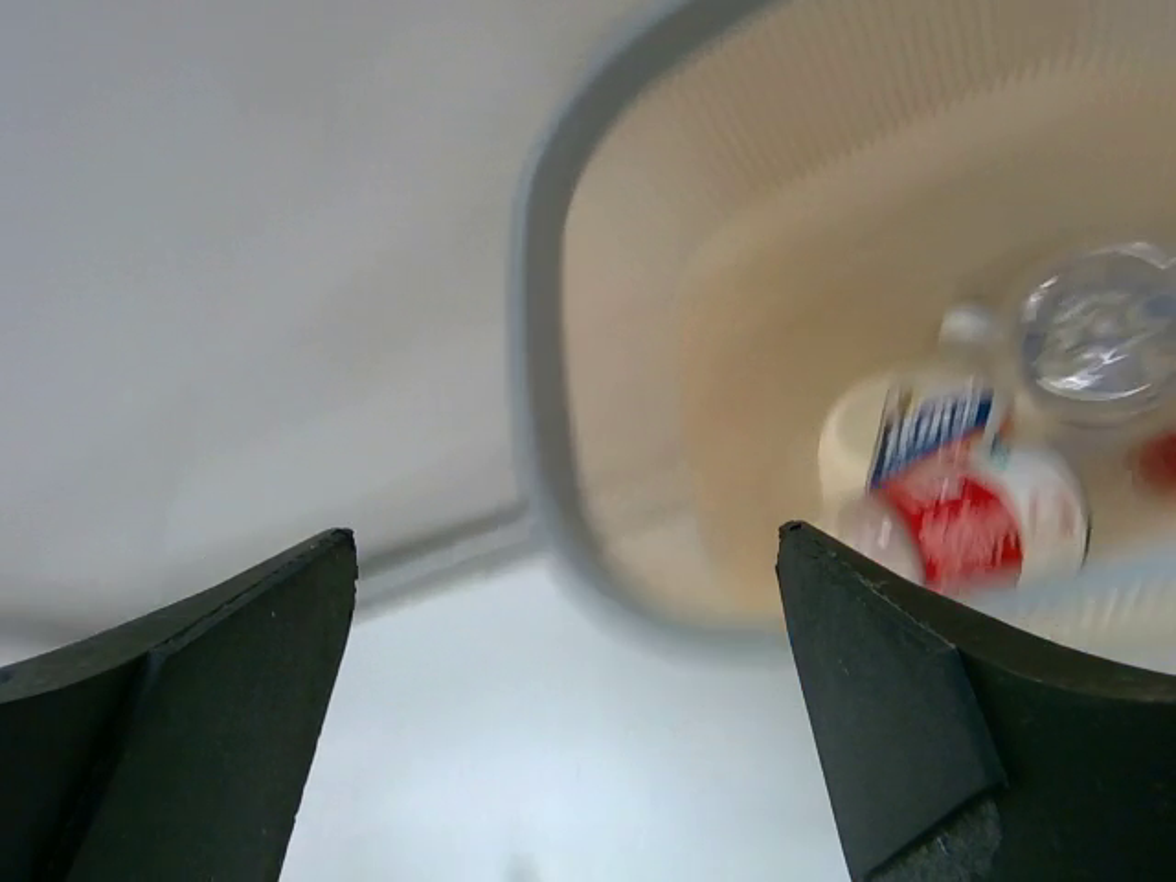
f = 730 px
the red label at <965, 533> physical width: 4 cm
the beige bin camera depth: 34 cm
